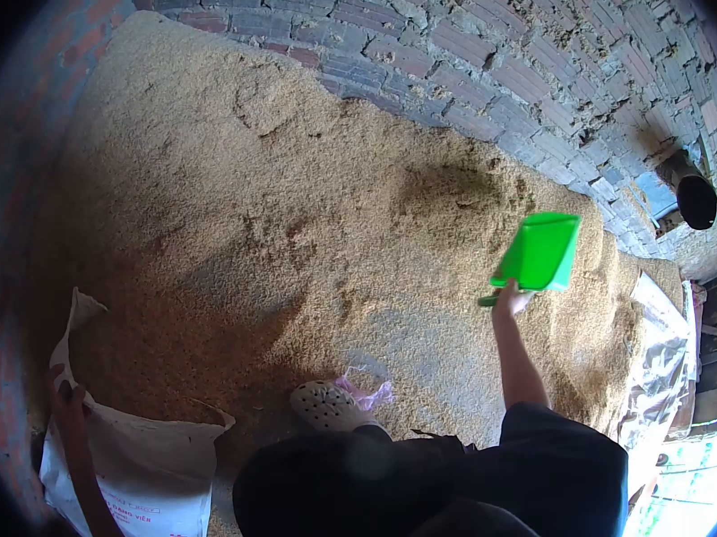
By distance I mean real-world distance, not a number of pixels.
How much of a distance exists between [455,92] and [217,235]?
0.757 metres

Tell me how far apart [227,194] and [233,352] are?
42.2 cm

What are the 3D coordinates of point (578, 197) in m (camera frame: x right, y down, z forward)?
(0.845, -0.283, 0.786)

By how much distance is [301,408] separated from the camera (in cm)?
55.2

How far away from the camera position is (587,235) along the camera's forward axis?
79.5 cm

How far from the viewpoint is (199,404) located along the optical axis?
0.457m

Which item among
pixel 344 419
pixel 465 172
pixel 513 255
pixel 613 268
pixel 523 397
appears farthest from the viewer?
pixel 613 268

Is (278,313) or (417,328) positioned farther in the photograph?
(417,328)

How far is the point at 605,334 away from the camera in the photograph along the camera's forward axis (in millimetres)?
960

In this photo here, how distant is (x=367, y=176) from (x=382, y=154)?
82 mm

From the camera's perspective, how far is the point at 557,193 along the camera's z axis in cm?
79.6

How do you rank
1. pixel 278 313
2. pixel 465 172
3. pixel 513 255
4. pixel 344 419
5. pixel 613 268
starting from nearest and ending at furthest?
1. pixel 344 419
2. pixel 278 313
3. pixel 513 255
4. pixel 465 172
5. pixel 613 268

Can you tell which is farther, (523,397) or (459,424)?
(459,424)

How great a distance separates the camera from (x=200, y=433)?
1.249ft

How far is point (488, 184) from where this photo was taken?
2.707 feet

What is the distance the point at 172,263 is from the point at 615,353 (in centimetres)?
194.6

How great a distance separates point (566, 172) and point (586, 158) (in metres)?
0.113

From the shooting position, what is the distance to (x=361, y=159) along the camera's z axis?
0.754 metres

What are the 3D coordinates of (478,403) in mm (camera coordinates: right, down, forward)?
(368, 418, 716)

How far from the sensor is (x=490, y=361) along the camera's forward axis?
2.566 feet

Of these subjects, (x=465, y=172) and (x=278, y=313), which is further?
(x=465, y=172)

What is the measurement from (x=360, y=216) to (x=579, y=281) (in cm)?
95.0

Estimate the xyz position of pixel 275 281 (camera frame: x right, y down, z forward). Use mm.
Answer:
(-215, 34, 690)
